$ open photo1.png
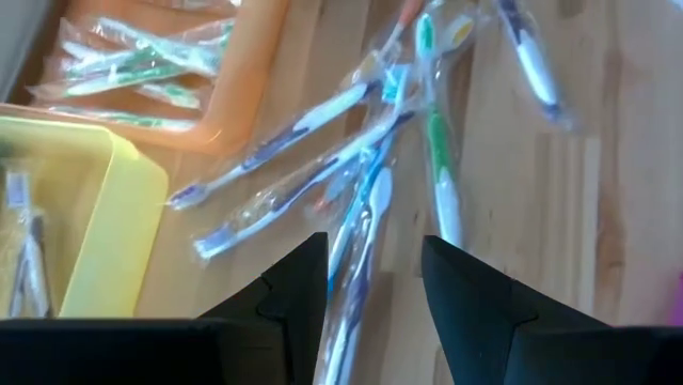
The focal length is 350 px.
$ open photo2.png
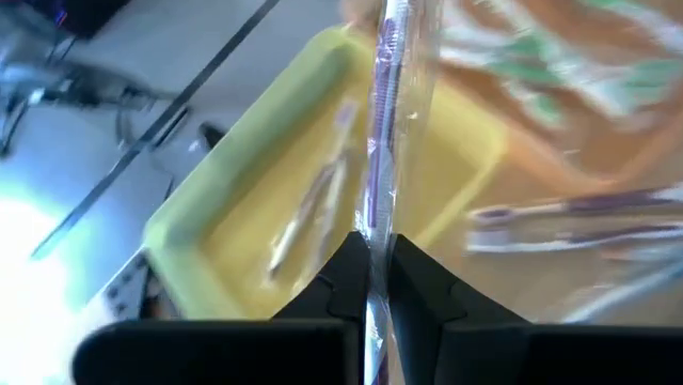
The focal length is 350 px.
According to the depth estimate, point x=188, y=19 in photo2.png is 1884 mm from the camera.
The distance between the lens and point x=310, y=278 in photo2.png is 287 mm.
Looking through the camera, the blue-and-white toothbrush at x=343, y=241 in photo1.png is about 232 mm away.
